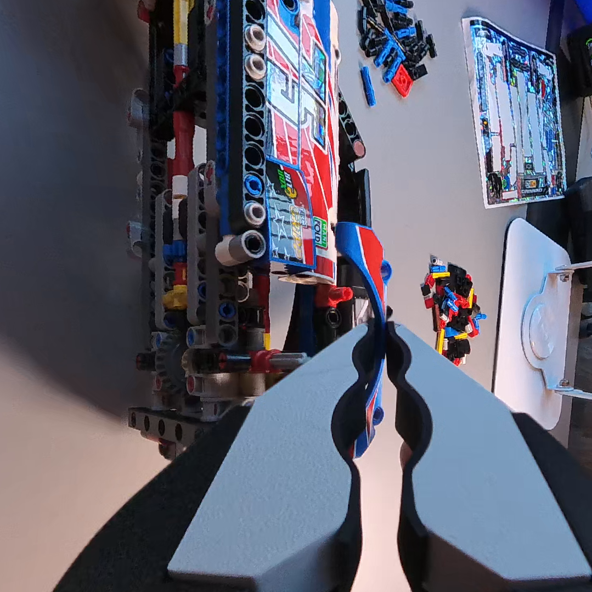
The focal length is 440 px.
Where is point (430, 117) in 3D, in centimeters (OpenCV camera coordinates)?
(11.5, -14.5, 38.1)

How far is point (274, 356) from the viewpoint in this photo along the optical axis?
5.54 inches

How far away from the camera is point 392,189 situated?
0.346 metres

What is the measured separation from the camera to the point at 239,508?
72 millimetres

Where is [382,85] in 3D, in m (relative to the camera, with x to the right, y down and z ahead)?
(0.068, -0.152, 0.349)

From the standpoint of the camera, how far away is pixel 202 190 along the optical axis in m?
0.167

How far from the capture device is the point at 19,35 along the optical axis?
226mm

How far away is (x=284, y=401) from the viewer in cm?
9.7

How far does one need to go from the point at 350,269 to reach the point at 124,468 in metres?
0.150

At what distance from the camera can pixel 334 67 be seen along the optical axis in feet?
0.552

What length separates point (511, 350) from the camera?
0.427 meters

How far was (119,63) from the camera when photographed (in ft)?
0.809

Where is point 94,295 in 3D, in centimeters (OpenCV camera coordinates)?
(-8.8, 0.3, 22.7)

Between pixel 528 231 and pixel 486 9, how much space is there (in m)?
0.211
